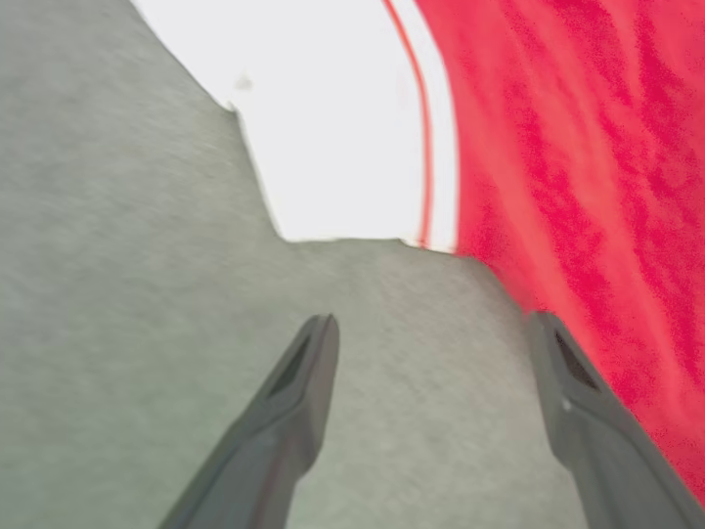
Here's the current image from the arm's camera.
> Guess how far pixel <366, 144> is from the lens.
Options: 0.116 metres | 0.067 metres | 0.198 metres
0.198 metres
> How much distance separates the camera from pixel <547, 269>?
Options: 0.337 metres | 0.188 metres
0.188 metres
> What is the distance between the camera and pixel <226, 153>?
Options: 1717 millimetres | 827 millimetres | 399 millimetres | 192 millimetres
192 millimetres
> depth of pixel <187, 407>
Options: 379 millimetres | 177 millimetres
177 millimetres
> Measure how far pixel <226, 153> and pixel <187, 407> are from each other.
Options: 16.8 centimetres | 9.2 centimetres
9.2 centimetres
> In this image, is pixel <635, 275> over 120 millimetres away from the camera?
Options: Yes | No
Yes
